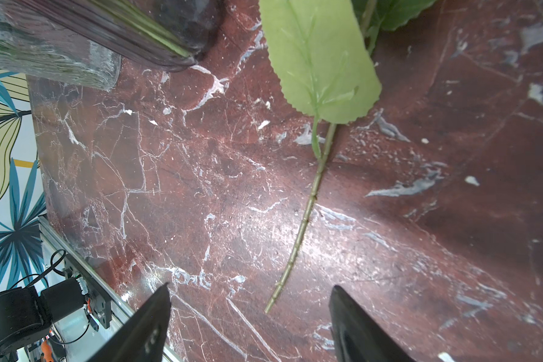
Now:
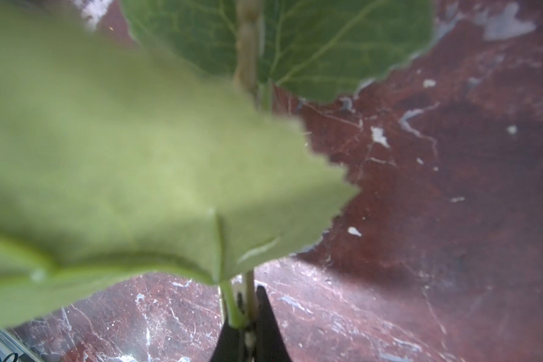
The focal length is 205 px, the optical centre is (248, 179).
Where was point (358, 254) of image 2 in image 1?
[469, 202]
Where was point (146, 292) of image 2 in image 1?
[218, 212]
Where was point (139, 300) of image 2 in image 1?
[209, 219]
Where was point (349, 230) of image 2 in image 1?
[468, 178]
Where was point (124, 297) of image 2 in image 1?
[193, 215]
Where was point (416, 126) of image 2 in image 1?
out of view
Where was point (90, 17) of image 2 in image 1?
out of view
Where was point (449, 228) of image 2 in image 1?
out of view
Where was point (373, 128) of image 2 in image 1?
[533, 84]
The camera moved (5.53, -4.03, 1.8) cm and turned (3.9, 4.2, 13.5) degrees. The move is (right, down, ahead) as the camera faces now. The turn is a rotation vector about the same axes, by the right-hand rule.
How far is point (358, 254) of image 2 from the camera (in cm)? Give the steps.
Match in image 1: (469, 202)
Lens distortion: small
Corrected for the turn = (469, 202) rotated by (-3.9, -4.2, -13.5) degrees = (440, 167)
Shift in y = 167 - 254 = -87 px
Pixels from centre = 167 - 179 = -12 px
Depth = (focal length * move down - pixels from centre * move ahead) / shift = (205 * (-4.03) - (-12) * 1.8) / (-87) = (-826.15 - (-21.6)) / (-87) = -804.55 / (-87) = 9.2 cm
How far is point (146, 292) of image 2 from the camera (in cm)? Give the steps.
Match in image 1: (218, 212)
Lens distortion: small, but non-square pixels can throw off triangulation
Estimated depth ~ 18.0 cm
